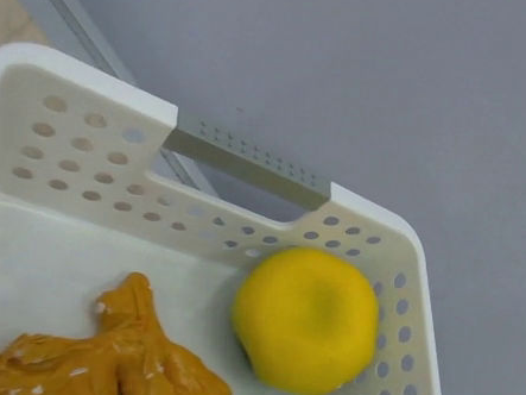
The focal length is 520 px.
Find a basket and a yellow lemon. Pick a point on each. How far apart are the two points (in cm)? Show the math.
Basket: at (55, 215), depth ≈ 23.9 cm
Yellow lemon: at (304, 305), depth ≈ 24.2 cm
Difference in the image plane ≈ 12.3 cm
Depth difference = 24.2 - 23.9 = 0.3 cm
Distance = sqrt(difference in the image plane^2 + depth difference^2) = sqrt(12.3^2 + 0.3^2) = 12.3 cm
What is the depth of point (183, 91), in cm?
33.7
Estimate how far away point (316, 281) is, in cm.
24.7
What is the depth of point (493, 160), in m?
0.25
